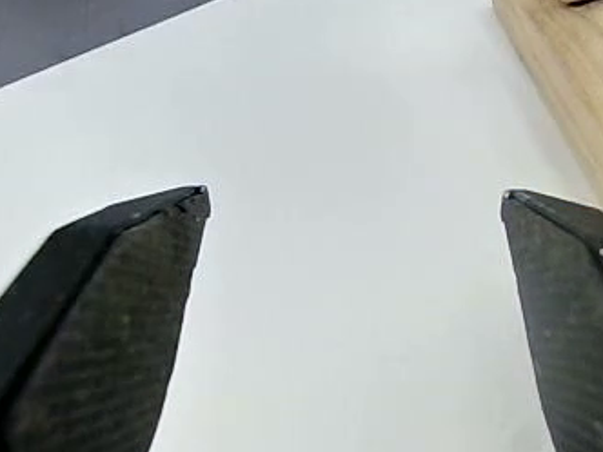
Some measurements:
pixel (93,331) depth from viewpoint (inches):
2.6
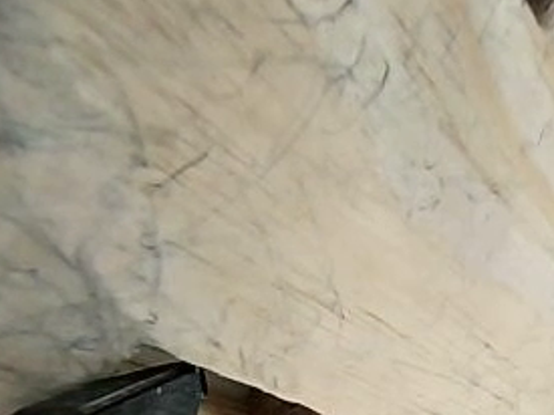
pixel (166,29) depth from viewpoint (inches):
3.2
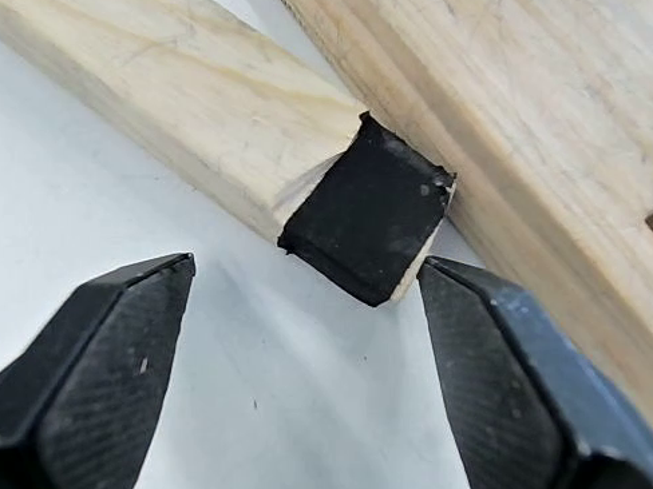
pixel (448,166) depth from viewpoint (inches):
4.1
